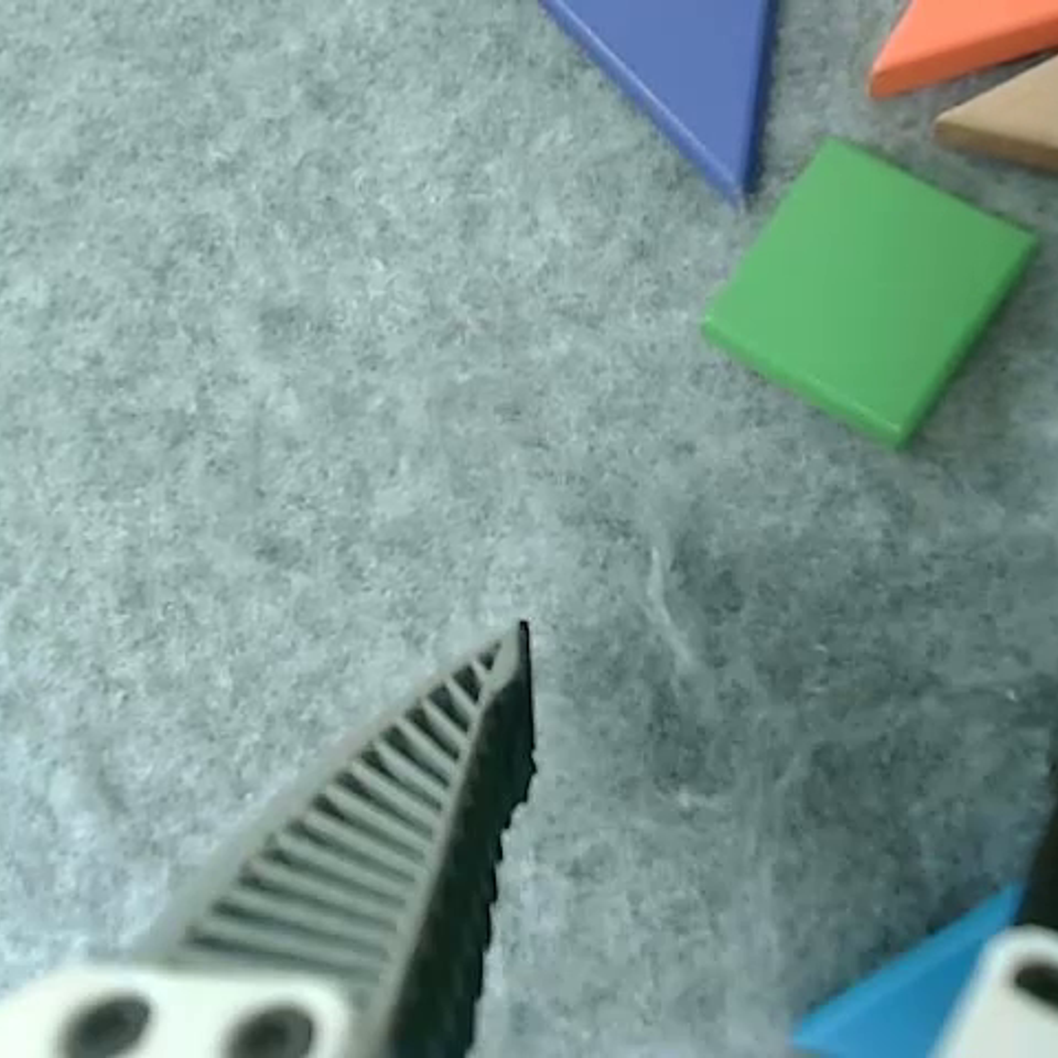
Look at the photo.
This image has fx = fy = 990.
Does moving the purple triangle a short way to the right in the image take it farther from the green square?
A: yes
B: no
B: no
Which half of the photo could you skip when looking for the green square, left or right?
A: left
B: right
A: left
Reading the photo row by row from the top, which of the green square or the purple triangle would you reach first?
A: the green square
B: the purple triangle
B: the purple triangle
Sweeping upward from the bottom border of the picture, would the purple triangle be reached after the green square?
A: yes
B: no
A: yes
